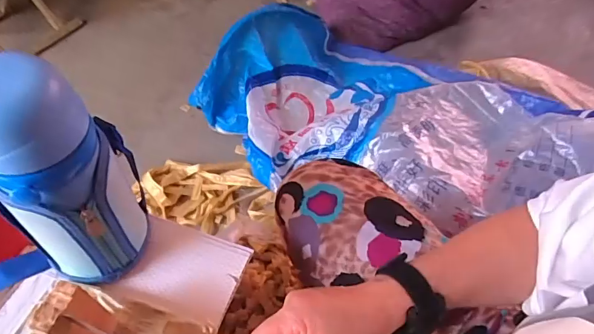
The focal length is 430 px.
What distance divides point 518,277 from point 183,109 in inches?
33.99

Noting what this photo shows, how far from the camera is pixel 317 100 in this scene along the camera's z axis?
1.017 m

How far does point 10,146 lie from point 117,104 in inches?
30.11

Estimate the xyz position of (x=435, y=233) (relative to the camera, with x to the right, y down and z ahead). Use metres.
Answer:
(0.151, 0.073, 0.473)

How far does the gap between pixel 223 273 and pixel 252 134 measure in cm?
46.2

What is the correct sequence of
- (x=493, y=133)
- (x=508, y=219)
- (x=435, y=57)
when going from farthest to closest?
(x=435, y=57)
(x=493, y=133)
(x=508, y=219)

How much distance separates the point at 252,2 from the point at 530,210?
1.189 meters

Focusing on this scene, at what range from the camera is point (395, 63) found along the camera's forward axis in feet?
3.355

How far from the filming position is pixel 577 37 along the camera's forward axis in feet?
4.380

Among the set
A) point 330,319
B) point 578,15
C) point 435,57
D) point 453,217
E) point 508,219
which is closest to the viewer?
point 330,319

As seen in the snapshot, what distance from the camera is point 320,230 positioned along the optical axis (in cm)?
48.0

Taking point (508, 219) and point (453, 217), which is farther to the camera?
point (453, 217)

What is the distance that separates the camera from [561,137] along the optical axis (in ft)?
2.239

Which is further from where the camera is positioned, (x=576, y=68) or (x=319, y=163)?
(x=576, y=68)

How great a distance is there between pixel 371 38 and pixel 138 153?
703mm

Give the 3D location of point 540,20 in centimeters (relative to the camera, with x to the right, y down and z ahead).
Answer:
(75.2, -45.2, 137.5)

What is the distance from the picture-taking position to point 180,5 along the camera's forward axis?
132.6cm

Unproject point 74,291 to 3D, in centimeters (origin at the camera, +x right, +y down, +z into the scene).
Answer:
(-15.8, 8.8, 29.0)

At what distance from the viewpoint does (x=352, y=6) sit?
1.184 metres

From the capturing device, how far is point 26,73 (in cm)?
26.3

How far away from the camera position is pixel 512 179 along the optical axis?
2.233 ft

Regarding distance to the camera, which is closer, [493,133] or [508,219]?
[508,219]

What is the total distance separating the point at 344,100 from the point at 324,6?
33.7 cm
